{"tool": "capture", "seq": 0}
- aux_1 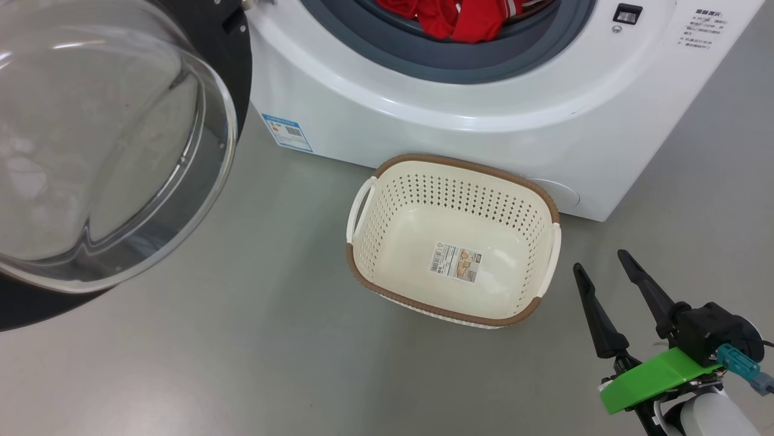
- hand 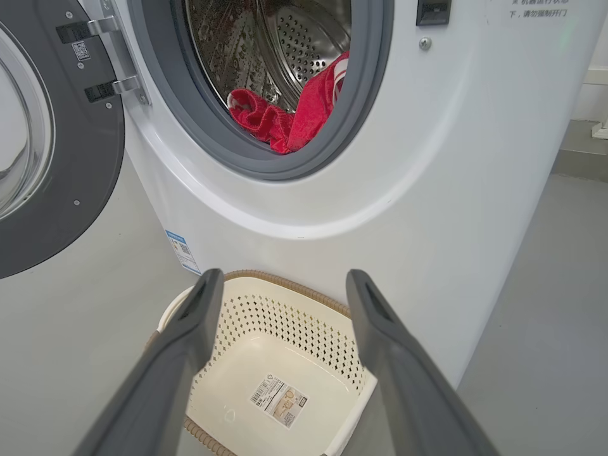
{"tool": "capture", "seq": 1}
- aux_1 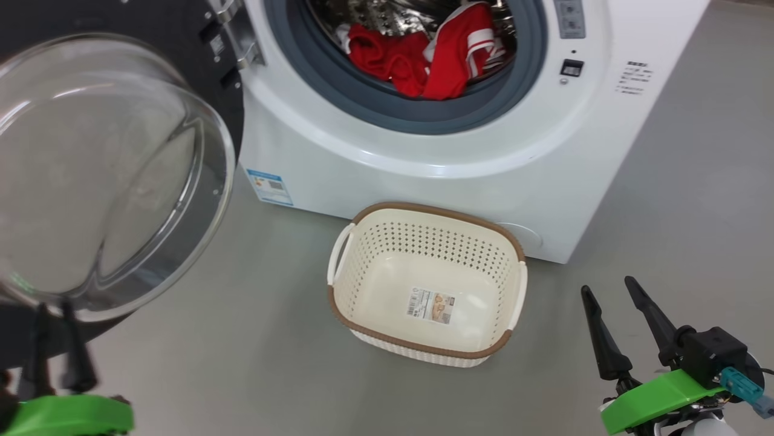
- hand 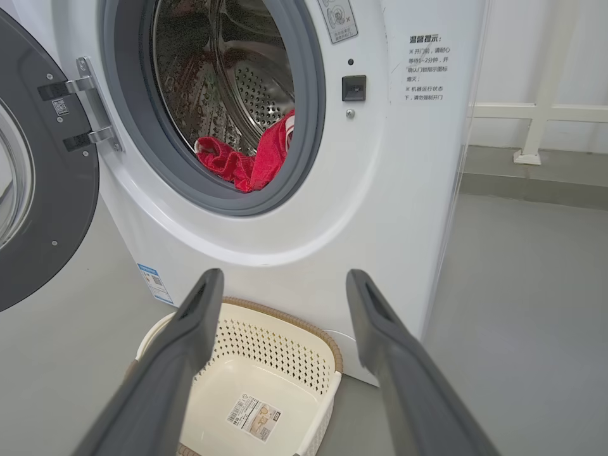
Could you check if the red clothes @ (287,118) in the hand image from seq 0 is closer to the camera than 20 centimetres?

No

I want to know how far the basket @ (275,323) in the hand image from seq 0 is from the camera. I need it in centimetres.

Around 55 centimetres

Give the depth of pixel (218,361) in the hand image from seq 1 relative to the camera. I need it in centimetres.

Around 58 centimetres

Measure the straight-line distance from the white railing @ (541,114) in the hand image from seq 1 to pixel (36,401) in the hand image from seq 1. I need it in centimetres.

Around 143 centimetres

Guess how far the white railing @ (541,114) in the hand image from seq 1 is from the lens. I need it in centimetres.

Around 93 centimetres

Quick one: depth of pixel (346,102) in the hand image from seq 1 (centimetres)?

Around 30 centimetres

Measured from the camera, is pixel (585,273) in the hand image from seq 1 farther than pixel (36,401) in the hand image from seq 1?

Yes

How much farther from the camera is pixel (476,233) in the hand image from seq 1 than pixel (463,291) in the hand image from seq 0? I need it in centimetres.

54 centimetres

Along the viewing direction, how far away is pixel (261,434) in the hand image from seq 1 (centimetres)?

Around 48 centimetres

